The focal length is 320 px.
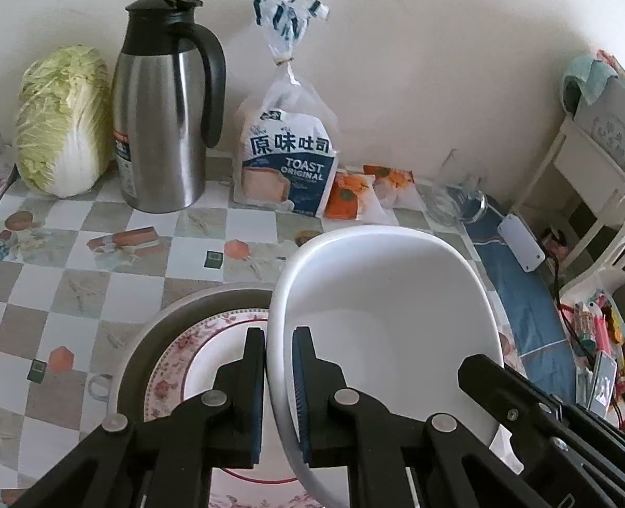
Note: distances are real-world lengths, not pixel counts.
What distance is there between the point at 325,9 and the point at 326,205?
0.281m

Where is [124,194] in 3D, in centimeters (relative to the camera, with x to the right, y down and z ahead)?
(-26.0, -8.5, 38.3)

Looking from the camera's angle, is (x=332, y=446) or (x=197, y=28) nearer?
(x=332, y=446)

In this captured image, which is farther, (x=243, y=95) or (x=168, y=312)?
(x=243, y=95)

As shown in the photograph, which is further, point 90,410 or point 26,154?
point 26,154

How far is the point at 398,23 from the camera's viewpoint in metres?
0.383

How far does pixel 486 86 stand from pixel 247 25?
0.433 m

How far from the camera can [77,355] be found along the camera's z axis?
24.3 cm

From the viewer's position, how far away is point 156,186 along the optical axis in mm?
363

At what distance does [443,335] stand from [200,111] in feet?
1.137

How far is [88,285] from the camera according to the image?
0.966 ft

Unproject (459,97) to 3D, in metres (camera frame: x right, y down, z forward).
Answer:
(0.278, -0.283, 0.489)

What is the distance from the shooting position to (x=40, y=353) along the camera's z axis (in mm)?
226

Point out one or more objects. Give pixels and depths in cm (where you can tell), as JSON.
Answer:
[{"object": "cream wall", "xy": [380, 29], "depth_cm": 38.9}, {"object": "colourful clutter", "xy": [608, 355]}, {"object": "pale green napa cabbage", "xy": [64, 122], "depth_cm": 26.2}, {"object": "large white rounded-square bowl", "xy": [384, 324], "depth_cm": 17.0}, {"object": "black handle", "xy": [213, 85], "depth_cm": 26.6}, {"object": "grey metal pan", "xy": [135, 355], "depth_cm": 21.2}]

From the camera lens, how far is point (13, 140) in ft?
0.825

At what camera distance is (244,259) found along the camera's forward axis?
37.8 cm

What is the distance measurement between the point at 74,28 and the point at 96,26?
0.131 feet

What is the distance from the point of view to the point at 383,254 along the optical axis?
0.140m
